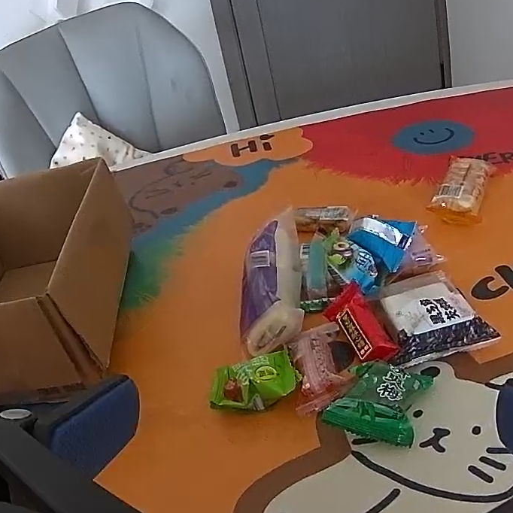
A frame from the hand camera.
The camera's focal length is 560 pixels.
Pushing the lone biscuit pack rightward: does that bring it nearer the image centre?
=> no
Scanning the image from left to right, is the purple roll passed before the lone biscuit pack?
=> yes
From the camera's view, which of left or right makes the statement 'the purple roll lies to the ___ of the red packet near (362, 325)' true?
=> left
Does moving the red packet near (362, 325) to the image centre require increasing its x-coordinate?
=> no
